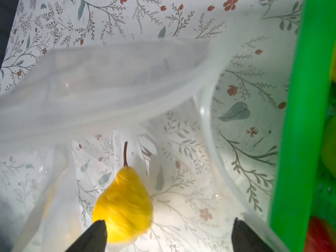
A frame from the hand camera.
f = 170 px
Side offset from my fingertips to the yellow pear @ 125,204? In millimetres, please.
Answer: Roughly 37 millimetres to the left.
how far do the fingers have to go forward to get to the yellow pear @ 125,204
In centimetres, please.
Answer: 4.3 centimetres in the pointing direction.
